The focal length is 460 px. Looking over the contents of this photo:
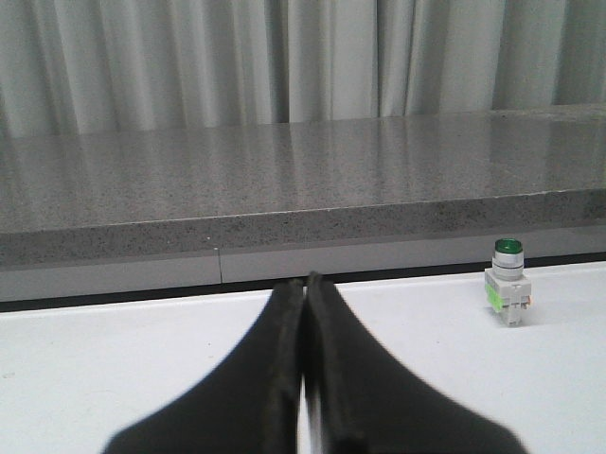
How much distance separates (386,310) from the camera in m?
0.491

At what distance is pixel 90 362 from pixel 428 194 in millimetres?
393

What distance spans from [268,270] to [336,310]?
1.485 feet

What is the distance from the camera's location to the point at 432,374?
39.6cm

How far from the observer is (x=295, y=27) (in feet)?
3.448

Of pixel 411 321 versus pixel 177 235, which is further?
pixel 177 235

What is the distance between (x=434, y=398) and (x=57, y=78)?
1201 millimetres

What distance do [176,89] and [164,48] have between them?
9.5 cm

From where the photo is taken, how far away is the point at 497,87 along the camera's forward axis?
46.32 inches

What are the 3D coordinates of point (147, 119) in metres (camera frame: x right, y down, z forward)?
(-0.371, -0.205, 1.105)

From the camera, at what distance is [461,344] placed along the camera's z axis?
1.412 ft

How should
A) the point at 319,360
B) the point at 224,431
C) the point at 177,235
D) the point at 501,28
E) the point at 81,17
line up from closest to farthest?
1. the point at 224,431
2. the point at 319,360
3. the point at 177,235
4. the point at 81,17
5. the point at 501,28

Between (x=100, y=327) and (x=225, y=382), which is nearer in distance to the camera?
(x=225, y=382)

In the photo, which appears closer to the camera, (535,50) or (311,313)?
(311,313)

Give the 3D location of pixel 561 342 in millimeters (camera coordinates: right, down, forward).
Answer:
(233, 124, 425)

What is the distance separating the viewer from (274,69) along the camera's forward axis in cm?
109.3

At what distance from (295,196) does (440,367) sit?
25.6cm

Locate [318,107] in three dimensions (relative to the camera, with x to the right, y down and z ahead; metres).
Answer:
(0.037, -0.245, 1.149)

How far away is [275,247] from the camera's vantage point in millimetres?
533

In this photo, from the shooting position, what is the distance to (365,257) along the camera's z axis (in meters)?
0.551

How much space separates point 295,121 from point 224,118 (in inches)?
6.81

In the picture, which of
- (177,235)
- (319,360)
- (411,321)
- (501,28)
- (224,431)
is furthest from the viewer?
(501,28)

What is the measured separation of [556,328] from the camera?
445mm
